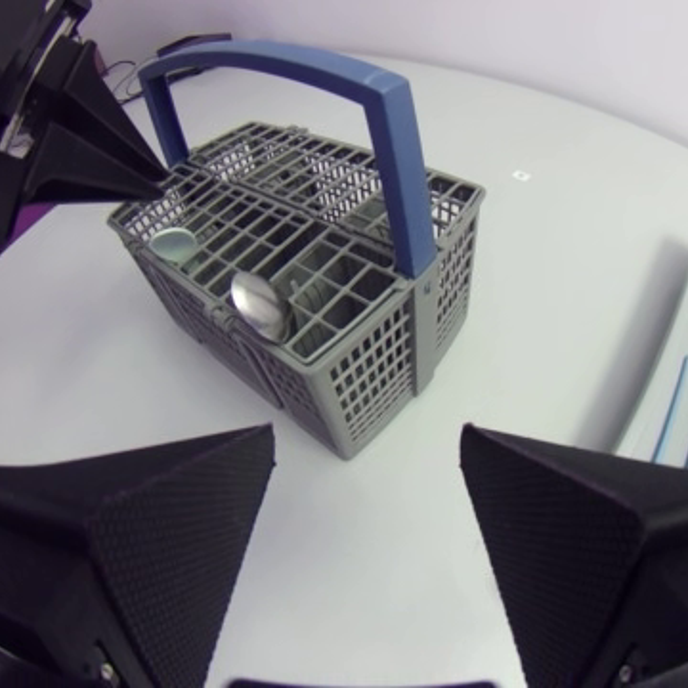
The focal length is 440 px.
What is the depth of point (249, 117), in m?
0.61
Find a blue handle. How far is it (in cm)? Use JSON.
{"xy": [341, 75], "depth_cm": 14.2}
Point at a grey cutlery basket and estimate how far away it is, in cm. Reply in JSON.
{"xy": [320, 237], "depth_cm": 21.9}
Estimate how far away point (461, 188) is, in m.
0.24
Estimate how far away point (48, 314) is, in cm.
39.2
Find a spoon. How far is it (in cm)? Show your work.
Location: (260, 304)
Endpoints: (233, 274), (288, 336)
Span in the image = √((288 - 233)² + (336 - 274)²) = 83 px
True span ≈ 3.7 cm
Depth = focal length × true span / span in the image = 440 × 3.7 / 83 = 19.6 cm
